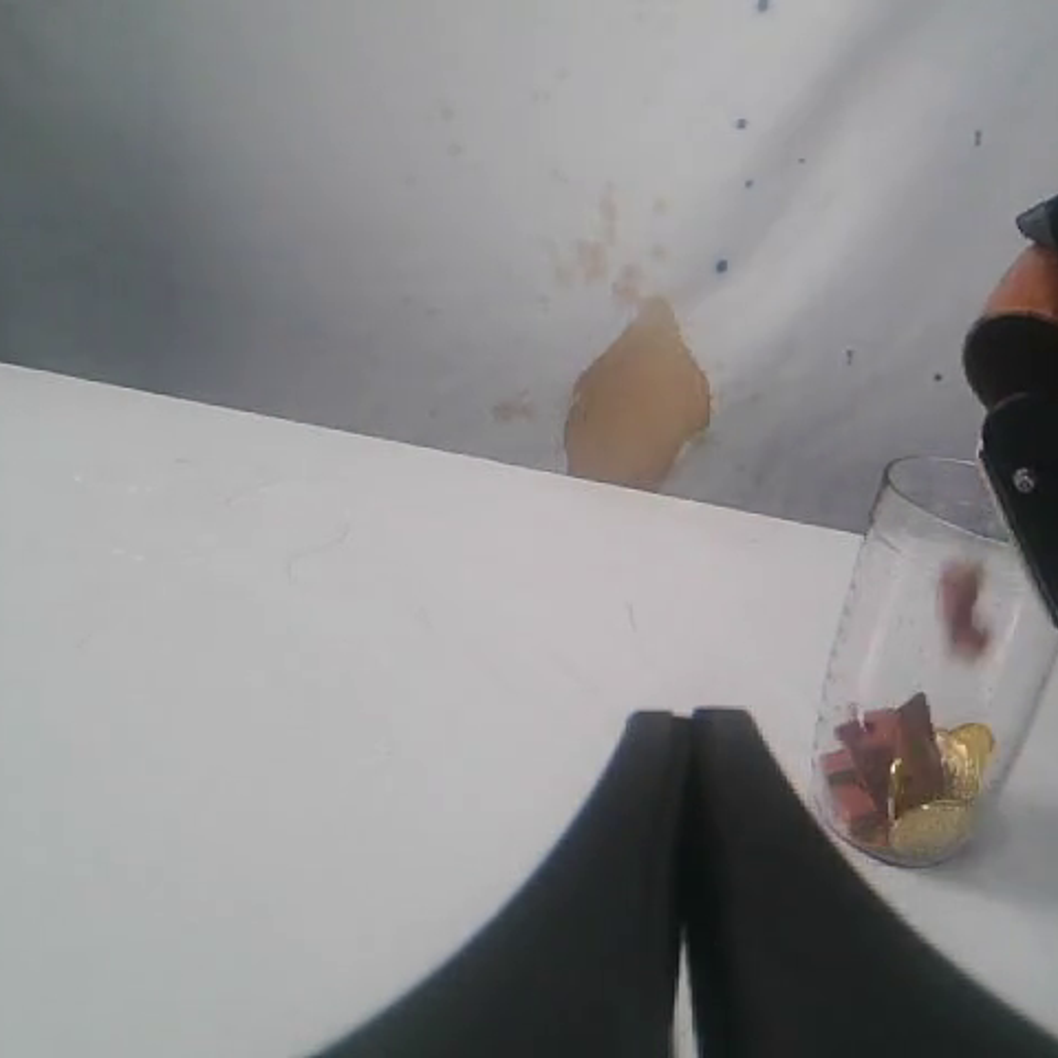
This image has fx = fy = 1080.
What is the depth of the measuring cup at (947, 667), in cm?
39.9
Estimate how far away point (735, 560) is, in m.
0.690
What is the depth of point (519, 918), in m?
0.076
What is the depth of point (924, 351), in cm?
82.9
